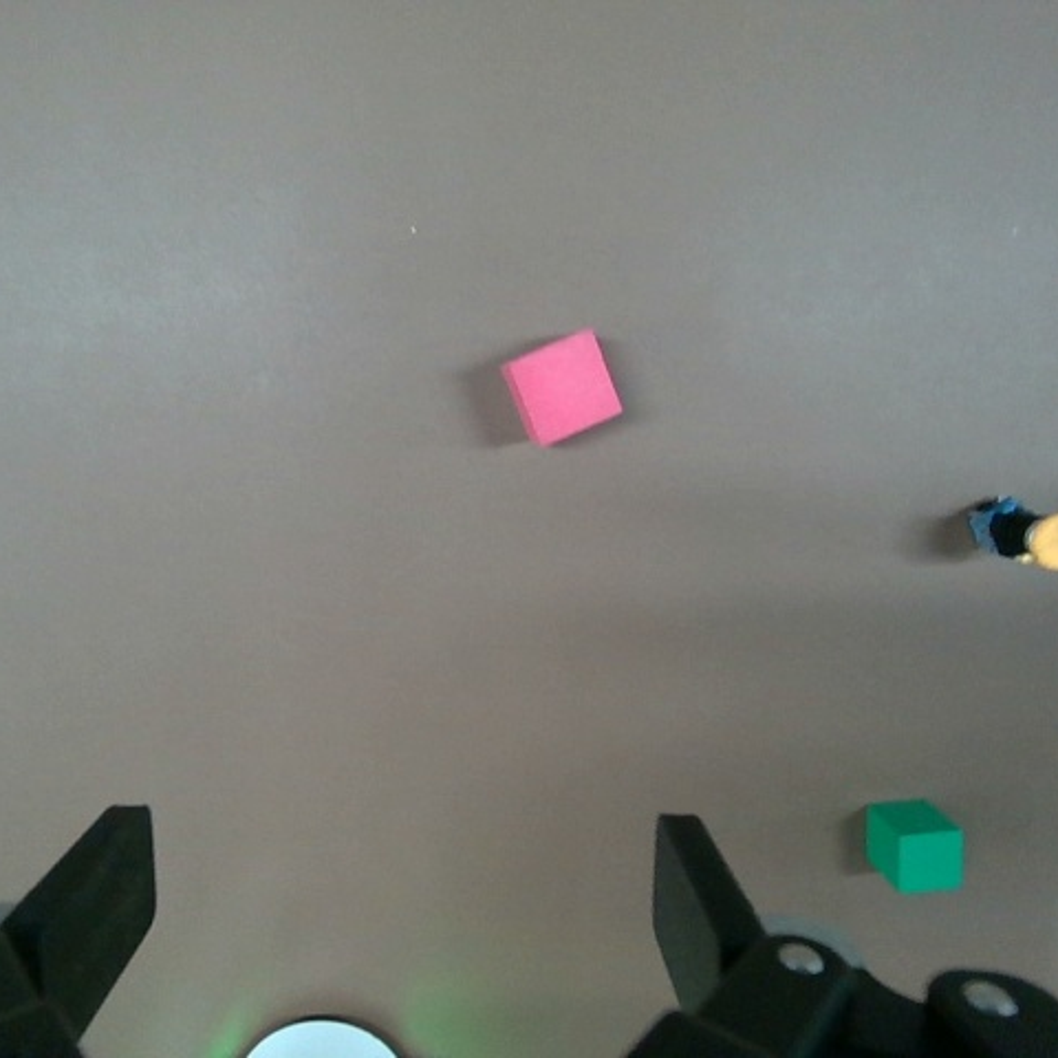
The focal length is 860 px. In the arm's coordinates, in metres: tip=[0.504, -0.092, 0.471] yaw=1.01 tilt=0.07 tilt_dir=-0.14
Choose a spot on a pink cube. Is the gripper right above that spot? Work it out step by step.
Pink cube: pixel (563, 386)
Spot straight below the gripper: (428, 527)
Offset right in the image ≈ 0.091 m
Offset up in the image ≈ 0.100 m
Image right, in the arm's axes = (cos(yaw), sin(yaw)) = (cos(1.01), sin(1.01)) = (0.532, 0.847)
Image up, in the arm's axes = (-sin(yaw), cos(yaw)) = (-0.847, 0.532)
Move = offset right * image right + offset up * image up = 0.091 * (0.532, 0.847) + 0.100 * (-0.847, 0.532) = (-0.036, 0.130) m
Goal = tip + move = (0.504, -0.092) + (-0.036, 0.130) = (0.468, 0.038) m
Distance to move = sqrt((-0.036)^2 + 0.130^2) = 0.135 m
Lined up (within 0.02 m)? 0.135 >= 0.02, so no
